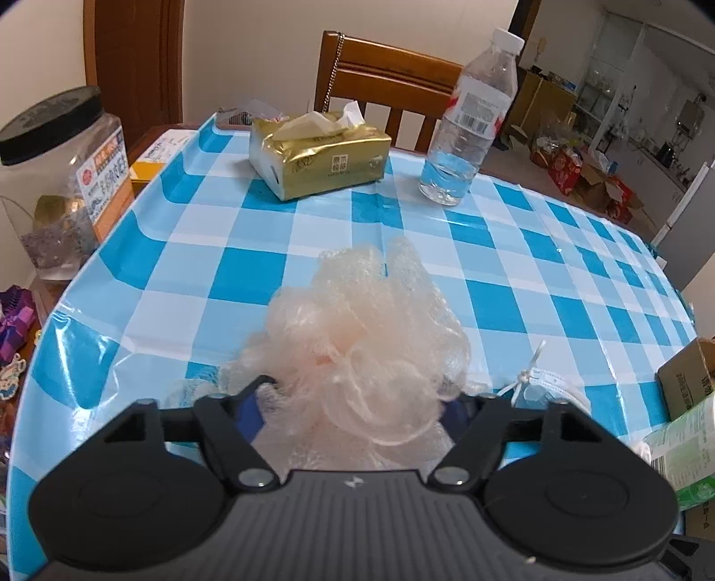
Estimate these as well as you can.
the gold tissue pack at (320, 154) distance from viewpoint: 0.301 metres.
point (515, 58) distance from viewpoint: 0.237 metres.
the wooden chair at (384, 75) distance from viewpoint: 0.616 metres.
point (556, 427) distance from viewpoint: 0.070 metres.
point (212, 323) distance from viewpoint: 0.219 metres.
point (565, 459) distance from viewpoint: 0.056 metres.
